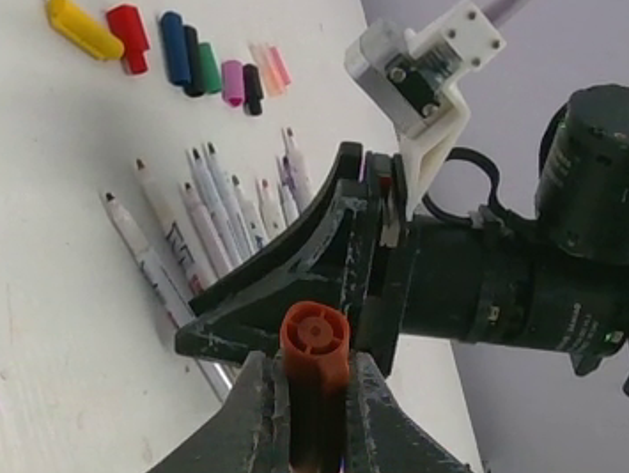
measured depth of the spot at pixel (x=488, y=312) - 11.9 in
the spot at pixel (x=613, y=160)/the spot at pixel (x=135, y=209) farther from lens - the spot at pixel (x=135, y=209)
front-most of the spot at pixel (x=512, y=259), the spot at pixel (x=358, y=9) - the spot at pixel (x=512, y=259)
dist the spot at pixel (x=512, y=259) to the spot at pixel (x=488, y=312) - 1.0 in
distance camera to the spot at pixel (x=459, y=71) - 10.3 in
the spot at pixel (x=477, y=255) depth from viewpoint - 11.9 in
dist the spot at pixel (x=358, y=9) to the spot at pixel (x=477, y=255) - 22.9 in
